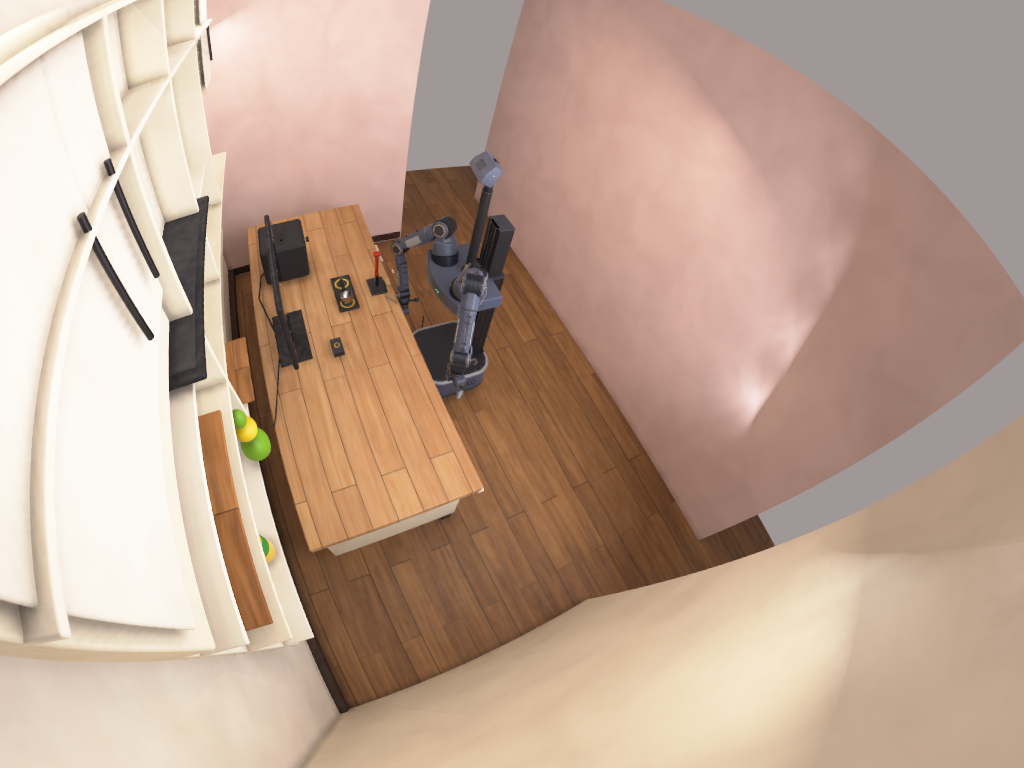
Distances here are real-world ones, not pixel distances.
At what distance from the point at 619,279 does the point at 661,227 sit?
0.55 metres

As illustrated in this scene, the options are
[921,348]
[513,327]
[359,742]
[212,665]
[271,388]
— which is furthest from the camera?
[513,327]

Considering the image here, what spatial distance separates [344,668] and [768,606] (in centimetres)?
215.7

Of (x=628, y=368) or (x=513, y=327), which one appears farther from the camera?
(x=513, y=327)

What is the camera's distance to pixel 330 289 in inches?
90.24

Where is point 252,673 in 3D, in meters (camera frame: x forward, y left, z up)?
(0.956, 0.839, -0.936)

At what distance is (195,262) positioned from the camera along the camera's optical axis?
1.01m

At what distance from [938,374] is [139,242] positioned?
261.2cm

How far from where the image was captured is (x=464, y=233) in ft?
12.93

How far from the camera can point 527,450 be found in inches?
112.44

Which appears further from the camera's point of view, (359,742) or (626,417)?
(626,417)

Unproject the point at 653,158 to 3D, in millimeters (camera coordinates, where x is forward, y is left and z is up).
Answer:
(2202, -854, 1361)

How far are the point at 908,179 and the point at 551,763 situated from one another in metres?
2.20

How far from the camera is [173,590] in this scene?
17.34 inches

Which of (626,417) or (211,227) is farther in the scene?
(626,417)

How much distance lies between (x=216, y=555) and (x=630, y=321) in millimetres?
2726

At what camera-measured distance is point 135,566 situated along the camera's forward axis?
0.36 metres

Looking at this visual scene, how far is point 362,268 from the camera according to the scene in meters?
2.44

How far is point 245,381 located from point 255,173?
6.175 ft

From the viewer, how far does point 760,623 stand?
2.165 ft

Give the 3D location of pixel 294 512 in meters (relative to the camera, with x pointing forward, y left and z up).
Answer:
(2.241, 1.315, -0.777)

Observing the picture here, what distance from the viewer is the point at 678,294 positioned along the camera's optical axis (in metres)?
2.40

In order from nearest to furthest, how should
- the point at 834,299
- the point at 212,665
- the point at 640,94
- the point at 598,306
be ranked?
1. the point at 212,665
2. the point at 834,299
3. the point at 640,94
4. the point at 598,306
